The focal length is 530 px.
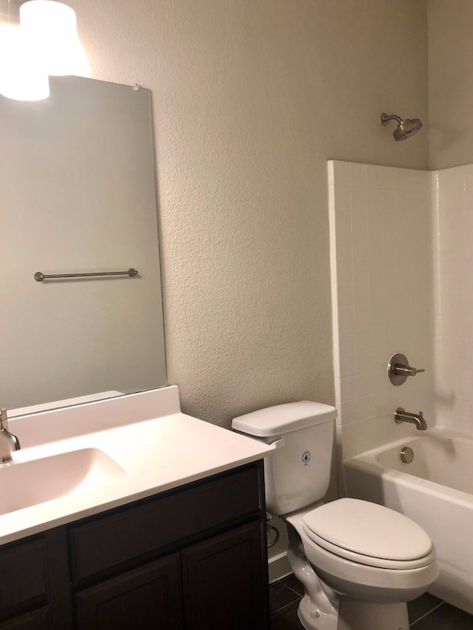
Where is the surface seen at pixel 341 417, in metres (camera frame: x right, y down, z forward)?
(0.47, 0.45, 2.37)

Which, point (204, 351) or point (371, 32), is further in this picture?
point (371, 32)

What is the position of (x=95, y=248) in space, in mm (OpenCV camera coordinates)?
(-448, -210, 1695)

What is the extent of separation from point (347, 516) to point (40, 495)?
3.20ft

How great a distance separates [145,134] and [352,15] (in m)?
1.24

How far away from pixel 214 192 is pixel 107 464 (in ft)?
3.36

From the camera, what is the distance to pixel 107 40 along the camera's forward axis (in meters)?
1.67

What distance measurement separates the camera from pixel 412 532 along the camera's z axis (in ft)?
5.47

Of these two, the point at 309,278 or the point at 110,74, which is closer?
the point at 110,74

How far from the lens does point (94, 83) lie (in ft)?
5.44

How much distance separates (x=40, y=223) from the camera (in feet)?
5.19

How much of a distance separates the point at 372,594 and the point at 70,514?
0.98 m

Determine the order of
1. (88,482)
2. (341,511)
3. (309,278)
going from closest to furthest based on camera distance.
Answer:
(88,482) < (341,511) < (309,278)

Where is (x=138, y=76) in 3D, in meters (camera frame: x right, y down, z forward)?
(-0.32, -0.79, 1.75)

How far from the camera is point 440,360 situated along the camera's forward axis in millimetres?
2781

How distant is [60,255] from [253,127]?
36.0 inches

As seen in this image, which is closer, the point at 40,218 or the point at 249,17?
the point at 40,218

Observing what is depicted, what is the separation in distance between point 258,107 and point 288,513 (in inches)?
60.8

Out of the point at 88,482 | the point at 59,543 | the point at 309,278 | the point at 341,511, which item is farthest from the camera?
the point at 309,278

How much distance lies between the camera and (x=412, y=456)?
2577 mm

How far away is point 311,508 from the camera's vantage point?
205 centimetres

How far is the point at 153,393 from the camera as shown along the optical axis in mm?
1828

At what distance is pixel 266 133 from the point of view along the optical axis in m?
2.09
